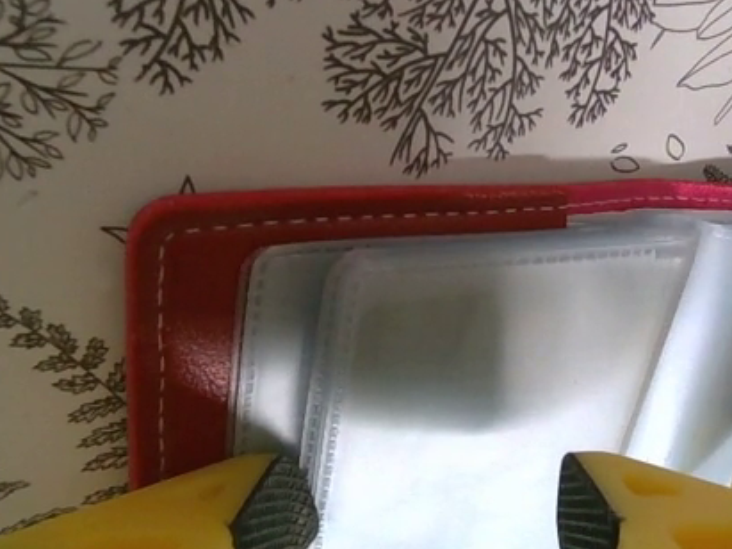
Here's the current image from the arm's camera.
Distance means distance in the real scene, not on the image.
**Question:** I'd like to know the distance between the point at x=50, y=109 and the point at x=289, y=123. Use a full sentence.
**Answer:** As the crow flies, the point at x=50, y=109 to the point at x=289, y=123 is 24 mm.

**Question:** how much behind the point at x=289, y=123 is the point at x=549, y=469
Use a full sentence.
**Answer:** Seen from the camera, the point at x=549, y=469 lies further off than the point at x=289, y=123 by about 39 mm.

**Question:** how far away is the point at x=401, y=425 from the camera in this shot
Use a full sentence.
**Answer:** The camera sees the point at x=401, y=425 at a depth of 98 mm.

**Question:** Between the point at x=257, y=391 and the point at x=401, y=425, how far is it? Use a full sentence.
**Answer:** A straight line from the point at x=401, y=425 to the point at x=257, y=391 would be 21 mm long.

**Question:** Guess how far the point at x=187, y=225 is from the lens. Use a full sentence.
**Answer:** The distance from the camera to the point at x=187, y=225 is 77 mm.

